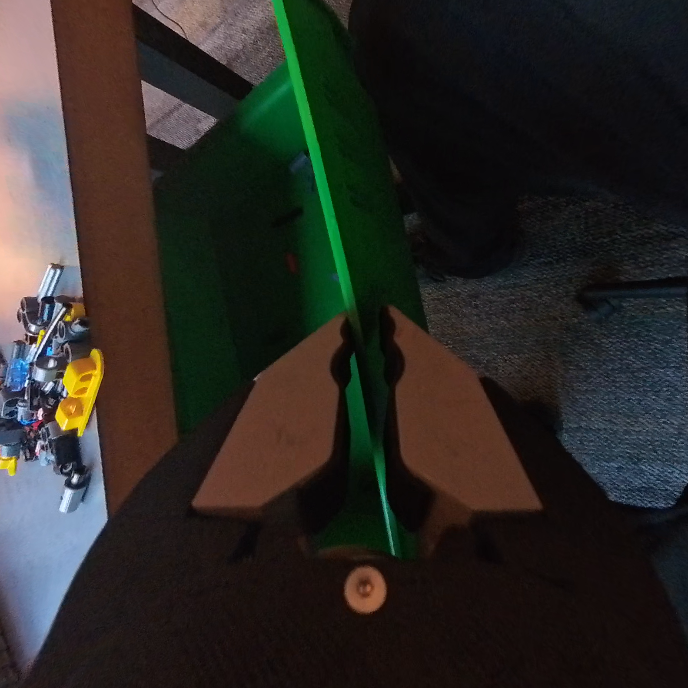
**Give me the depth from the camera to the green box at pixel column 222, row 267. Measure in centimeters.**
28 cm.

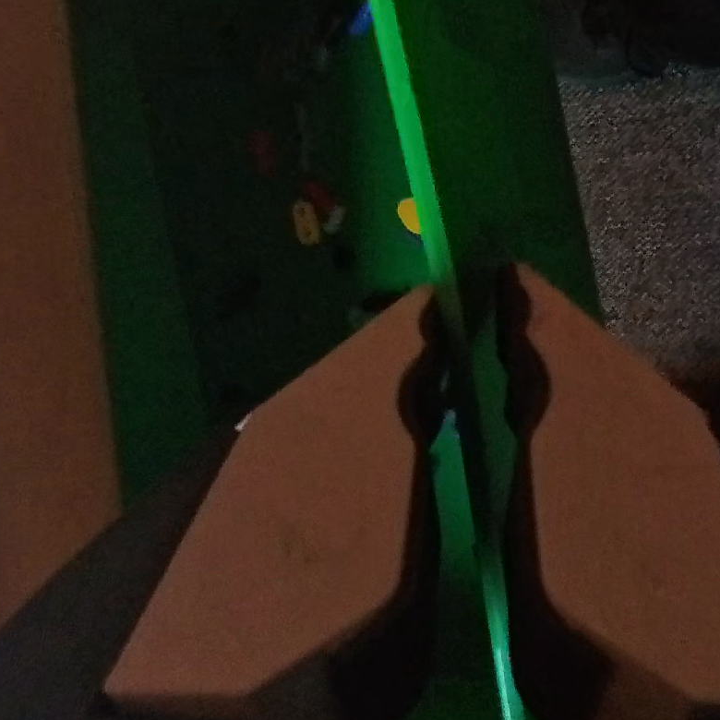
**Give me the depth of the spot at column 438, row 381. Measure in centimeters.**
12 cm.

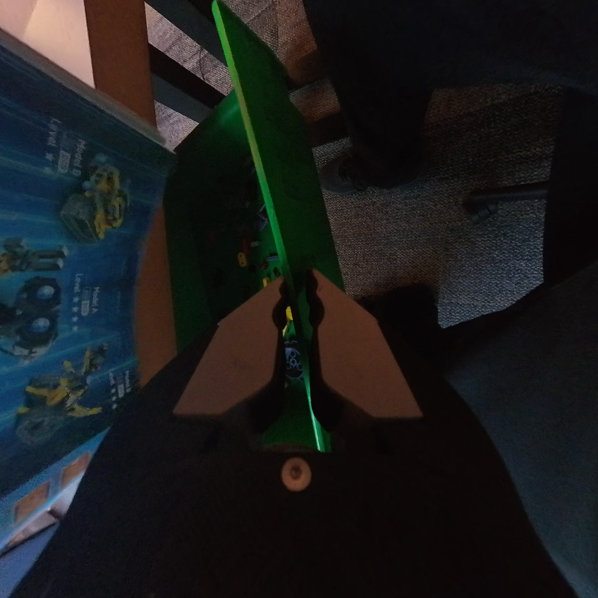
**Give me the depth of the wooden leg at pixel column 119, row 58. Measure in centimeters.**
14 cm.

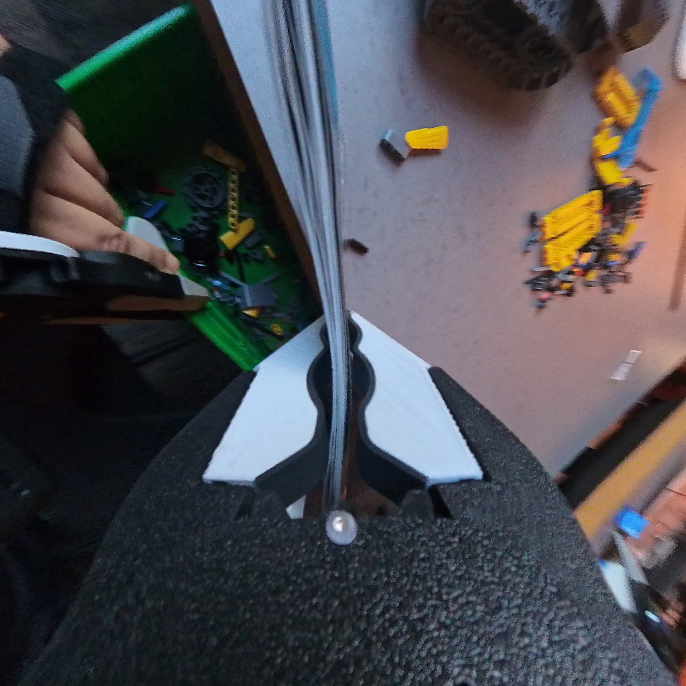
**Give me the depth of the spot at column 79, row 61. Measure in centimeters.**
58 cm.

